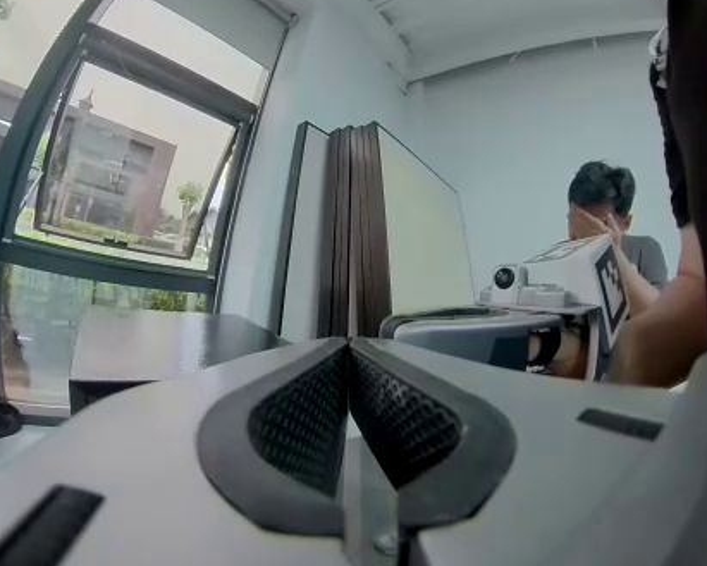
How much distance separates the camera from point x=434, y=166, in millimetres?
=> 1544
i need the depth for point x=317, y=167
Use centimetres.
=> 97.0
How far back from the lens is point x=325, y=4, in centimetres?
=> 90.2
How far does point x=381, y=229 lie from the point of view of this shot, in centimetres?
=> 79.8
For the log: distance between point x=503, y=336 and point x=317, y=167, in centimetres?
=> 100.2
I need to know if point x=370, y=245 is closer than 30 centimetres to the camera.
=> No
